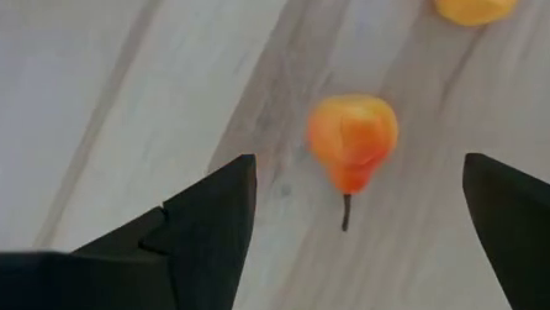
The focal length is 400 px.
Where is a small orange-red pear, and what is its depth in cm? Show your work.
Location: (352, 122)
Opposite edges: (307, 133), (374, 171)
Span in the image = √((374 − 307)² + (171 − 133)²) = 77 px
True span ≈ 2.5 cm
Depth = focal length × true span / span in the image = 400 × 2.5 / 77 = 13.0 cm
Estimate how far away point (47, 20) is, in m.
0.145
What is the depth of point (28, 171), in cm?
14.9
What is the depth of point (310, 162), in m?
0.156
